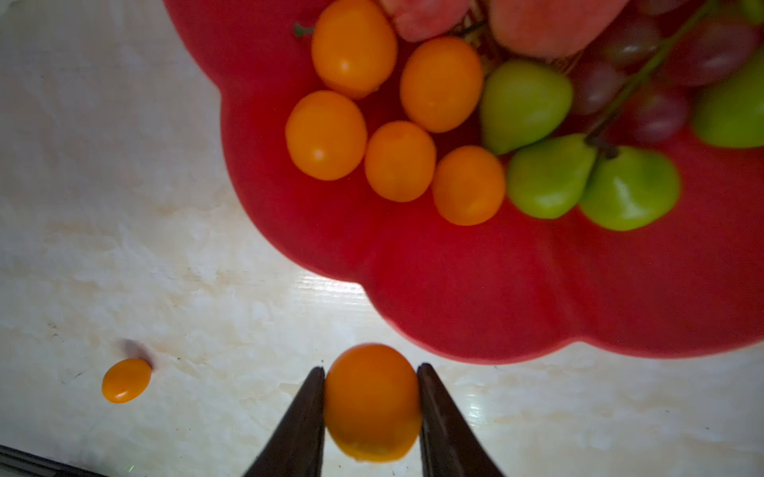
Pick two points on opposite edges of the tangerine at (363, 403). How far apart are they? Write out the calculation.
Physical span ≈ 2.9 cm
Edges: (324, 403), (419, 403)
Span in the image = 419 - 324 = 95 px
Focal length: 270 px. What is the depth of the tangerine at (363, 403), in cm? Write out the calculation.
Distance from the camera = focal length · physical span / span in the image = 270 · 2.9 / 95 = 8.2 cm
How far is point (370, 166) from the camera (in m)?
0.113
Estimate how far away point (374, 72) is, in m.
0.101
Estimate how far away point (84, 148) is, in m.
0.181
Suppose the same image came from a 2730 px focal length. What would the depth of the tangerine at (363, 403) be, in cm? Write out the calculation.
Distance from the camera = focal length · physical span / span in the image = 2730 · 2.9 / 95 = 83.3 cm
